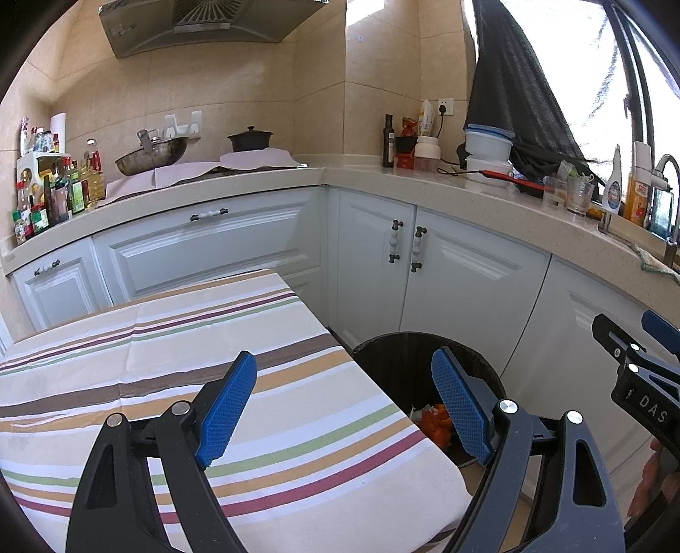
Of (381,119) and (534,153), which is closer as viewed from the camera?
(534,153)

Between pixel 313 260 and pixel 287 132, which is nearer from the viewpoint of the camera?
pixel 313 260

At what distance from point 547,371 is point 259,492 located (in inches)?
21.27

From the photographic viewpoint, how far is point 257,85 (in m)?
0.98

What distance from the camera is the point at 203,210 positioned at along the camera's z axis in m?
0.66

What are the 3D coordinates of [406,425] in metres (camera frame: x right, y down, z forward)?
(0.061, 0.135, 0.221)

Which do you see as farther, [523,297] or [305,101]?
[305,101]

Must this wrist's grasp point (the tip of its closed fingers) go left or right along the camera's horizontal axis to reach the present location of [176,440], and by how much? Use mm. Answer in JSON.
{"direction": "left", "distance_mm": 48}

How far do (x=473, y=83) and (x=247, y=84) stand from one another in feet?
3.49

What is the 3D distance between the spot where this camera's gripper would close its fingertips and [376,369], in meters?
0.34

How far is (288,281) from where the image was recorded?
955 millimetres

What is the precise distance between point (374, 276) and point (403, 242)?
0.17m

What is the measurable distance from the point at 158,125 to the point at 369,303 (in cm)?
123.2

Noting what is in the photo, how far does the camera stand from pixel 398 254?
0.69 metres

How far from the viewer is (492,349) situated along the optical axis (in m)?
0.51

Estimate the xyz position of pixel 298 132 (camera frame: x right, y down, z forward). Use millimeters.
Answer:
(-231, -781, 1148)

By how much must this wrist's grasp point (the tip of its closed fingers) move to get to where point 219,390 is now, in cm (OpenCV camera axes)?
(-4.4, 0.2, -5.1)

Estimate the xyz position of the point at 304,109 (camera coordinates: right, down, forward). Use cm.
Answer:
(-19.3, -85.9, 104.8)

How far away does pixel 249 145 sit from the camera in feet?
2.86

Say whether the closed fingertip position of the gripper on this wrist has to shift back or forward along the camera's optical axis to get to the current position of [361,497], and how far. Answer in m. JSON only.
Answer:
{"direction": "forward", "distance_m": 0.028}

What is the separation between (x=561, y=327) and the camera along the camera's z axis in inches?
14.13

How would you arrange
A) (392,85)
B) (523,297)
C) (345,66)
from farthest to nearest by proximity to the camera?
(392,85) > (345,66) > (523,297)

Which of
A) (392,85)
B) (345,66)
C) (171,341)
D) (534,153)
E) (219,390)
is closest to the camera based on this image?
(219,390)

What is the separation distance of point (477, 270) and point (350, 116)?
76.2 cm

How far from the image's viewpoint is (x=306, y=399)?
0.820ft

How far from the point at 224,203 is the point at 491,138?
86.9cm

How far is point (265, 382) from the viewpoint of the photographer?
26.7cm
